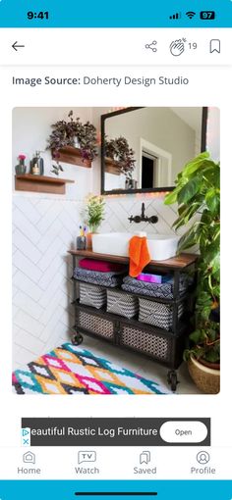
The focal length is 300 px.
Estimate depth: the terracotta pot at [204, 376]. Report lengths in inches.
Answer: 67.1 inches
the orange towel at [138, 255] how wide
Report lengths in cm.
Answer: 13.1 centimeters
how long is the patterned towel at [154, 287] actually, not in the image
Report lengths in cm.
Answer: 42.8 centimeters
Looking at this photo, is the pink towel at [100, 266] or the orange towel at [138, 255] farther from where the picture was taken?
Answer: The pink towel
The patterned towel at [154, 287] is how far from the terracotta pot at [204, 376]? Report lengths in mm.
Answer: 586 millimeters
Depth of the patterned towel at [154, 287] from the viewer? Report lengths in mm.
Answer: 1903 millimeters
